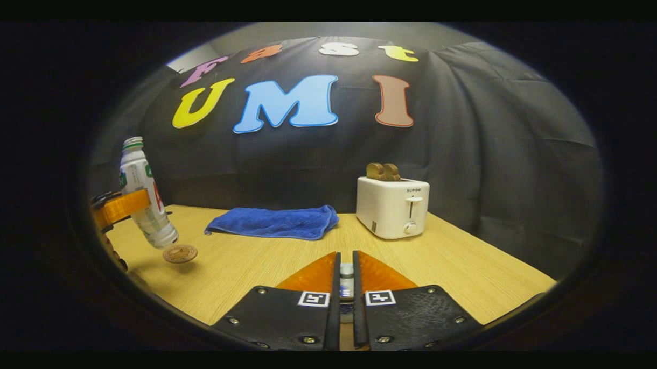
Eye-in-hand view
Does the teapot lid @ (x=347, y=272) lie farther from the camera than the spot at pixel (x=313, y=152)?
No.
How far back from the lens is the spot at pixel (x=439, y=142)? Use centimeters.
50.5 centimeters.
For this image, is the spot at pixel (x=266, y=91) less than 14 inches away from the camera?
No.
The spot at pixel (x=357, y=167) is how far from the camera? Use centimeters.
55.0 centimeters.
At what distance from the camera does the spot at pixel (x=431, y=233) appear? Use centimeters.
38.3 centimeters.
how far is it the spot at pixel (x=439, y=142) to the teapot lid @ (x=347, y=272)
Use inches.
25.2 inches.
